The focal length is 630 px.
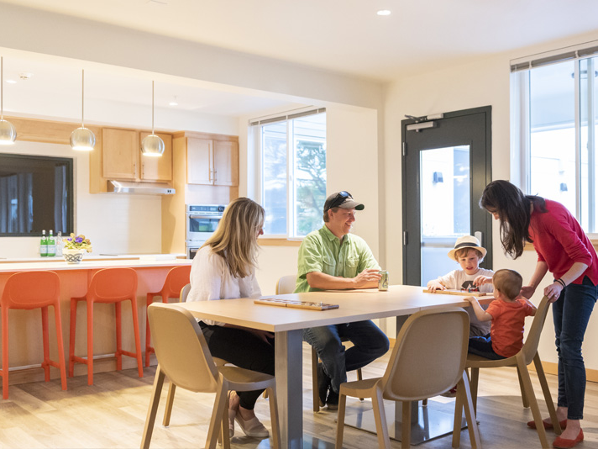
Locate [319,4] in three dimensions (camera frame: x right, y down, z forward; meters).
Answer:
(0.13, -1.35, 3.86)

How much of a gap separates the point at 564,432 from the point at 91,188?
5977mm

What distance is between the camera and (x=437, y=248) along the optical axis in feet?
18.0

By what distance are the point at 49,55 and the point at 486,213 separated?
11.3 feet

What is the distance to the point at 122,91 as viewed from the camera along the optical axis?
633 centimetres

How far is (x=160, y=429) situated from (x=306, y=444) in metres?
0.83

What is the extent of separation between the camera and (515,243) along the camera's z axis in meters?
3.02

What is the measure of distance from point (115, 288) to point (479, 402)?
8.71 feet

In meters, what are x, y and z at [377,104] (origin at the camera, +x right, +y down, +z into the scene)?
(0.74, -1.13, 5.91)

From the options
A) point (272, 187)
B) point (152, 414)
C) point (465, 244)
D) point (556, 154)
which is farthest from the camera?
point (272, 187)

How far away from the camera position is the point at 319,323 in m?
2.35

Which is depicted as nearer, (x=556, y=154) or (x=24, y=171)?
(x=556, y=154)

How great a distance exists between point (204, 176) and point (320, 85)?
259 centimetres

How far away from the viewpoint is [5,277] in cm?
442

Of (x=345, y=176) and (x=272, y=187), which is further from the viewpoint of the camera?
(x=272, y=187)

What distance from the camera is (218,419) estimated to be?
234 centimetres

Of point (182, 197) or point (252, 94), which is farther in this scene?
point (182, 197)

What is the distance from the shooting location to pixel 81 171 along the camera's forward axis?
24.4ft

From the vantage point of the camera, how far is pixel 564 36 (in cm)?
451

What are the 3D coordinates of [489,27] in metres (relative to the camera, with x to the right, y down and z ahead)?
(1.31, -1.36, 4.30)

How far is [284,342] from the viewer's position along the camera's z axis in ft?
7.99

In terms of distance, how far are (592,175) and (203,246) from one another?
298 centimetres

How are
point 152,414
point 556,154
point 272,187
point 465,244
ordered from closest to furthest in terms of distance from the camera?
point 152,414 → point 465,244 → point 556,154 → point 272,187
